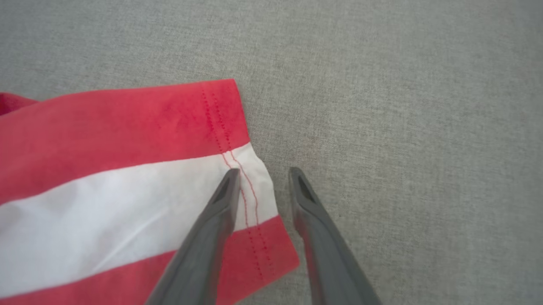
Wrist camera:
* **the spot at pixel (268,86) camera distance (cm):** 12.6
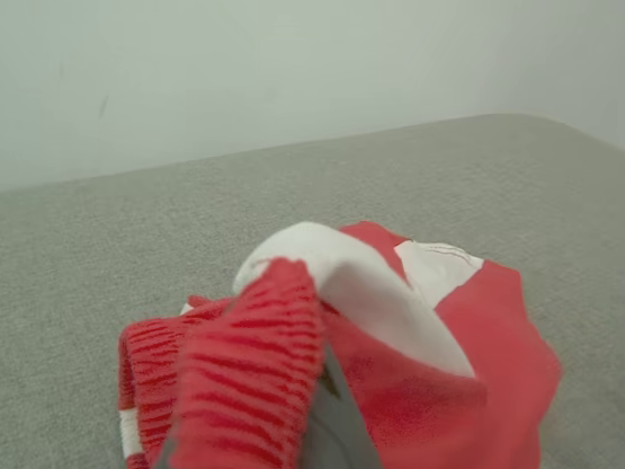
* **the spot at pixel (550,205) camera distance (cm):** 43.1
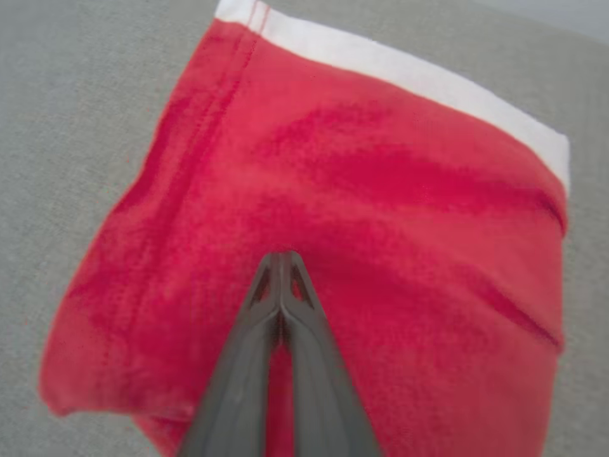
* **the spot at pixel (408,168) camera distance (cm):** 15.0
